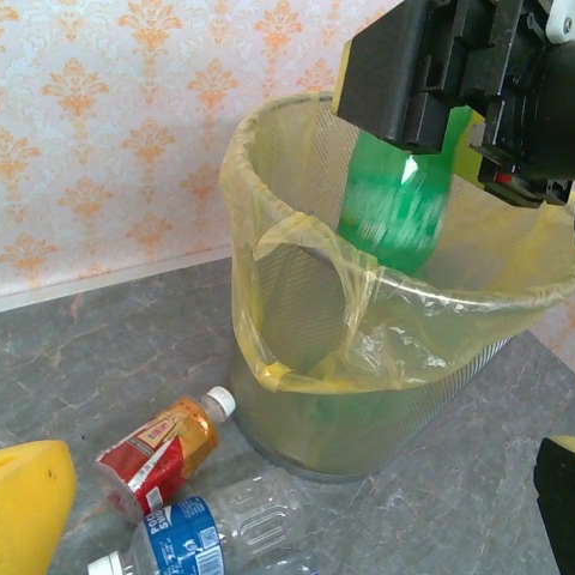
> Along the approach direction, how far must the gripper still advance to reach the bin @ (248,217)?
The bin @ (248,217): 7.6 inches.
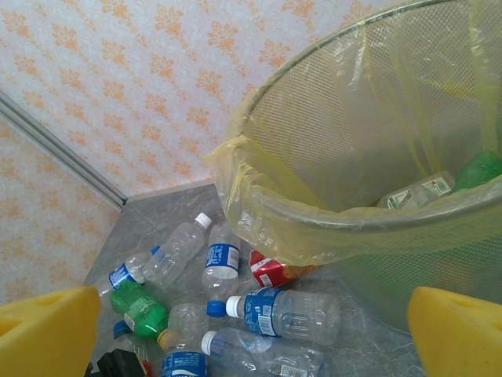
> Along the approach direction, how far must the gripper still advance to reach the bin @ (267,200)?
The bin @ (267,200): 4.7 inches.
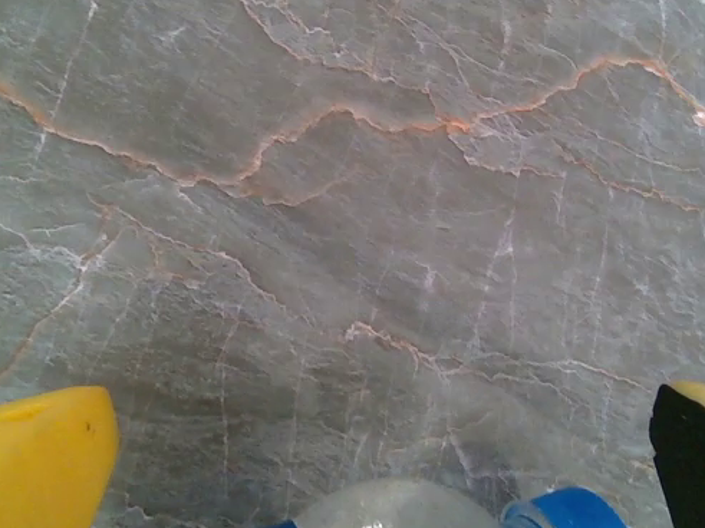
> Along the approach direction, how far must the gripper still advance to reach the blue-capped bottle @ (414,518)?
The blue-capped bottle @ (414,518): 1.0 inches.
